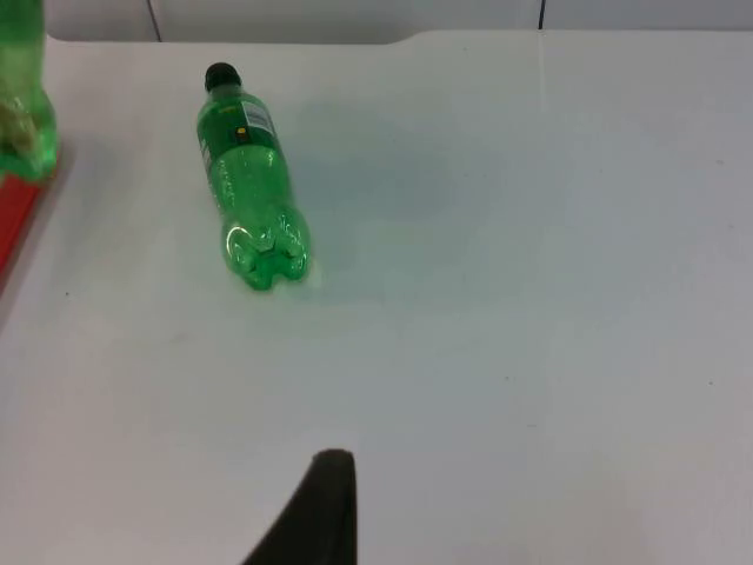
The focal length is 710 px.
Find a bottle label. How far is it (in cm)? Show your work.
Location: (233, 124)
Edges: (200, 143), (271, 119)
Size in the image = sqrt((271 - 200)^2 + (143 - 119)^2) = 75 px
Real size ≈ 5.6 cm
Depth = focal length * real size / size in the image = 710 * 5.6 / 75 = 53.0 cm
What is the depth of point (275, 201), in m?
0.497
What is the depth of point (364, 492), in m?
0.415
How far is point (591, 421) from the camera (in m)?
0.439
